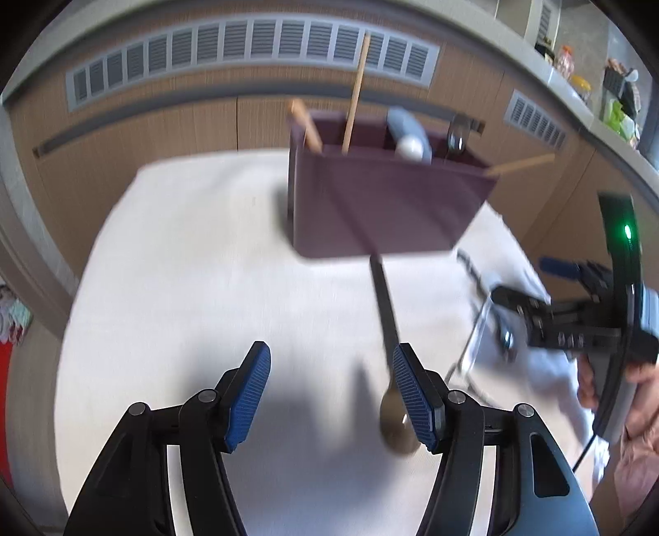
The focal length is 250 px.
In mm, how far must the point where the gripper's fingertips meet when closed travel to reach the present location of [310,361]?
42

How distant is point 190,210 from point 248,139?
0.17 meters

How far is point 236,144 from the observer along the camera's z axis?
0.33 m

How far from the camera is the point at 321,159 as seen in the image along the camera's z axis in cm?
14.2

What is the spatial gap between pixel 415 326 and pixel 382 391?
0.06 meters

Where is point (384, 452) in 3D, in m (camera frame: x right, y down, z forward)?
(0.034, 0.110, 0.131)

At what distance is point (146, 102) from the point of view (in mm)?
227

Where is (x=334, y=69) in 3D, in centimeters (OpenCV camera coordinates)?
(0.6, -29.5, 26.6)

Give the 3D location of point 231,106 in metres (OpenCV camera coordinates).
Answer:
(-0.143, -0.247, 0.282)

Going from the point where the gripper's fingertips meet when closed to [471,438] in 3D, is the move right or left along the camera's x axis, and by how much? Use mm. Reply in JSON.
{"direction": "right", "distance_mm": 39}

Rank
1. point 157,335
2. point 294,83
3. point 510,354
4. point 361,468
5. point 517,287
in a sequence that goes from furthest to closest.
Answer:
1. point 294,83
2. point 517,287
3. point 510,354
4. point 157,335
5. point 361,468

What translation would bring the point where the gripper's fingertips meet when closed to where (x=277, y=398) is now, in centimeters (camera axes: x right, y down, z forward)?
(-3.3, 4.0, 1.5)

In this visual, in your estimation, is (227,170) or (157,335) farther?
(227,170)

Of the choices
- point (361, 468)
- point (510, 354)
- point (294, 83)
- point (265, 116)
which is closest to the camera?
point (361, 468)

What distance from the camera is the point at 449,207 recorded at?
0.656 feet

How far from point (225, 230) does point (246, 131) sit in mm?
198

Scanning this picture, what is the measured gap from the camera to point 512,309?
15.8 centimetres

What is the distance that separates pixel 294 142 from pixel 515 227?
0.77 metres

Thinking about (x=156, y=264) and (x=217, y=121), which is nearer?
(x=156, y=264)

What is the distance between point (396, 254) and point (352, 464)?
18.5 cm

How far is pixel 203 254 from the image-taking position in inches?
8.14

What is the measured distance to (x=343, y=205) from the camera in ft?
0.58

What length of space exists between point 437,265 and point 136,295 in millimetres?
286

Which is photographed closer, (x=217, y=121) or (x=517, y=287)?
(x=517, y=287)

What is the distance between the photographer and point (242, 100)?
0.28 m

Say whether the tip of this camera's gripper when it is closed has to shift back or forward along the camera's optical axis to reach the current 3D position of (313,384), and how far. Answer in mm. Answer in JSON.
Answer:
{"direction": "forward", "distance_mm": 24}

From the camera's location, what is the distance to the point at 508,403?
0.513 ft
